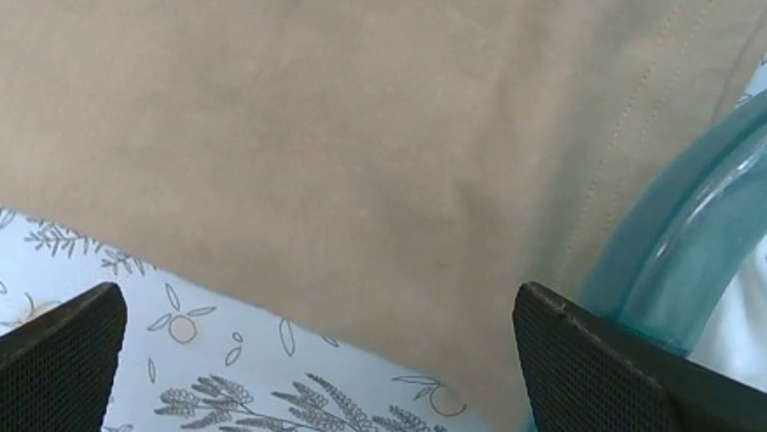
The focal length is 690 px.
What's the distance from my viewpoint to the tan cloth at 352,53?
[A] 11.3 cm
[B] 20.6 cm
[C] 6.2 cm
[D] 3.4 cm
[B] 20.6 cm

